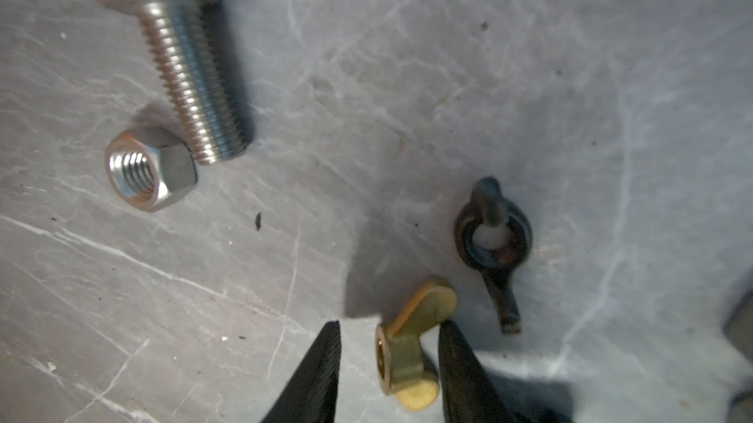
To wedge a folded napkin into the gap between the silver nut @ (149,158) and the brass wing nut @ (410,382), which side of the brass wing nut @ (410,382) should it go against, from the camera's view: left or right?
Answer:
Left.
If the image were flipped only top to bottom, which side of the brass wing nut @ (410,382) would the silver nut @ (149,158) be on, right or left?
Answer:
Left.
